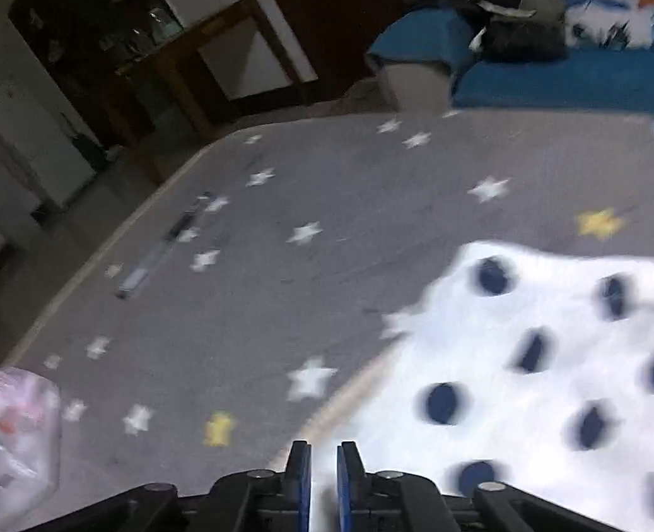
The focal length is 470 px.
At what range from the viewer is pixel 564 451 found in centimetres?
16.7

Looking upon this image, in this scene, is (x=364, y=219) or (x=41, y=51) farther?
(x=41, y=51)

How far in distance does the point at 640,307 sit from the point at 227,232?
0.345 m

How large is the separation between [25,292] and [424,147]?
339.7 centimetres

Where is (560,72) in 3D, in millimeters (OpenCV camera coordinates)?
(616, -539, 1071)

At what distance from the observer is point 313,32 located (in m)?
2.412

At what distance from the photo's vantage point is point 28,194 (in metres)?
3.985

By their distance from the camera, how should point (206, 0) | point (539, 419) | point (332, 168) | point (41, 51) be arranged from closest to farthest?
point (539, 419) < point (332, 168) < point (206, 0) < point (41, 51)

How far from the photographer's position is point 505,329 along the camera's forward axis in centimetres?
22.7

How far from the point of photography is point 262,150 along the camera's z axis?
0.548 metres

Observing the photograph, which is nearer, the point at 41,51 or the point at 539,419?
the point at 539,419

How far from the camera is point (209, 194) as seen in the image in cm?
51.6

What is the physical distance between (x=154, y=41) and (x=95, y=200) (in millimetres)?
1616

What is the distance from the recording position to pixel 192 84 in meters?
2.953

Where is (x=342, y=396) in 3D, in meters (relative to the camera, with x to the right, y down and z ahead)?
(0.008, 0.068, 0.240)

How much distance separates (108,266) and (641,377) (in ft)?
1.734

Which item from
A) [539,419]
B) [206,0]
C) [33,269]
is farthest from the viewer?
[33,269]

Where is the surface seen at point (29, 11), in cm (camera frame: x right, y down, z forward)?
(-281.0, -262.0, 337.3)

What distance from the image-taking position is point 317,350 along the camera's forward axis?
0.271m

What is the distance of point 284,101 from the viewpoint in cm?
286.2

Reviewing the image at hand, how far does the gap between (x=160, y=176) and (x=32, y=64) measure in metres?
2.589

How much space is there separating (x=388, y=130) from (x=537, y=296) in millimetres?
268

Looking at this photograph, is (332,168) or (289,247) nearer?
(289,247)
